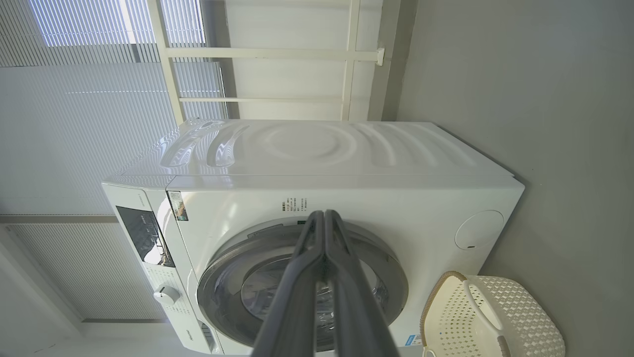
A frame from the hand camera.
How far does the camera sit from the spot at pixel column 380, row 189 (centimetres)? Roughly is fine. Roughly 42 centimetres.
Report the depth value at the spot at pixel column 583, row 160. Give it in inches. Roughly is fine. Roughly 14 inches.
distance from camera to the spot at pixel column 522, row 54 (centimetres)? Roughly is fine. Roughly 46 centimetres.
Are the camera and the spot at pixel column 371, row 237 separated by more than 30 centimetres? Yep.
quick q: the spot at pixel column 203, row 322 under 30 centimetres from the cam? Nope.
